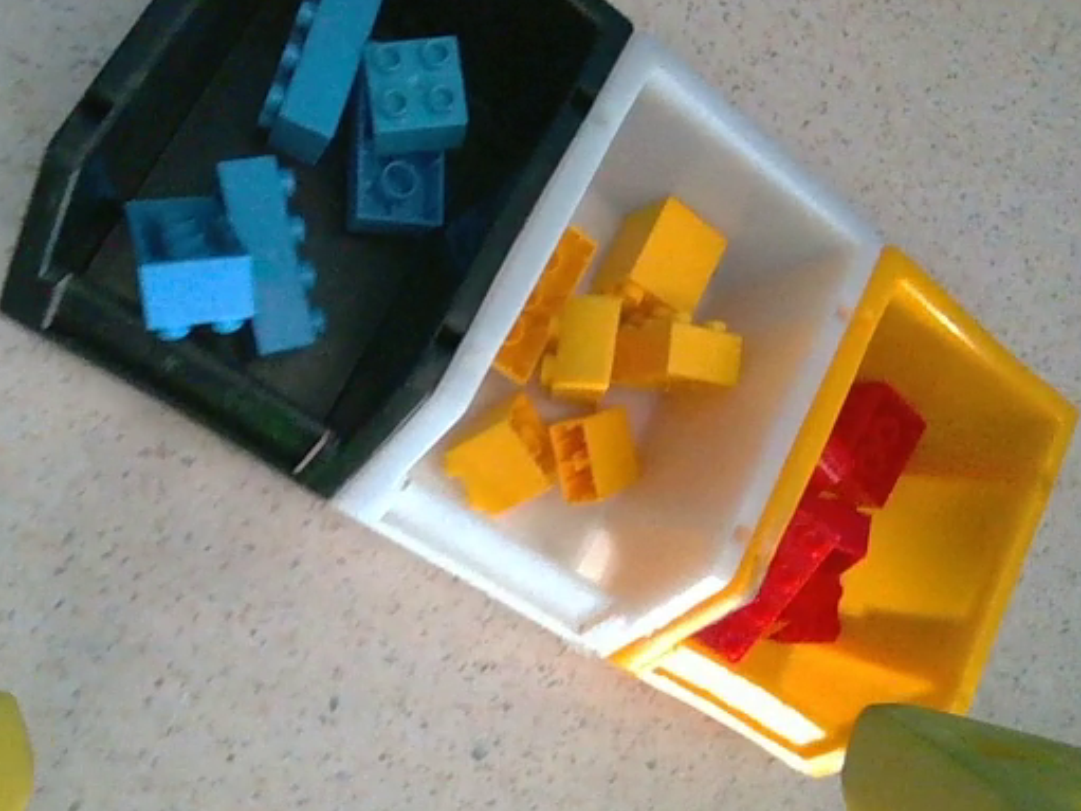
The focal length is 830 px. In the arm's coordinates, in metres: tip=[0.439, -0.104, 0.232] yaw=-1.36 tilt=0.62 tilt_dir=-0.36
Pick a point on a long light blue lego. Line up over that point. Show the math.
Long light blue lego: pixel (335, 17)
Going straight down, the gripper lands at: (221, 557)
Error right in the image ≈ 0.031 m
Error up in the image ≈ 0.184 m
Image right, in the arm's axes = (cos(yaw), sin(yaw)) = (cos(-1.36), sin(-1.36)) = (0.209, -0.978)
Image up, in the arm's axes = (-sin(yaw), cos(yaw)) = (0.978, 0.209)
Move = error right * image right + error up * image up = 0.031 * (0.209, -0.978) + 0.184 * (0.978, 0.209) = (0.186, 0.008) m
Target = tip + move = (0.439, -0.104) + (0.186, 0.008) = (0.625, -0.096) m
Distance to move = sqrt(0.186^2 + 0.008^2) = 0.186 m
Lined up before the move (within 0.02 m)? 0.186 >= 0.02, so no
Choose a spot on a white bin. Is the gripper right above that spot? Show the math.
White bin: pixel (603, 574)
Going straight down, the gripper lands at: (221, 557)
Error right in the image ≈ 0.141 m
Error up in the image ≈ -0.009 m
Image right, in the arm's axes = (cos(yaw), sin(yaw)) = (cos(-1.36), sin(-1.36)) = (0.209, -0.978)
Image up, in the arm's axes = (-sin(yaw), cos(yaw)) = (0.978, 0.209)
Move = error right * image right + error up * image up = 0.141 * (0.209, -0.978) + (-0.009) * (0.978, 0.209) = (0.021, -0.140) m
Target = tip + move = (0.439, -0.104) + (0.021, -0.140) = (0.460, -0.244) m
Distance to move = sqrt(0.021^2 + (-0.140)^2) = 0.142 m
Lined up (within 0.02 m)? 0.142 >= 0.02, so no
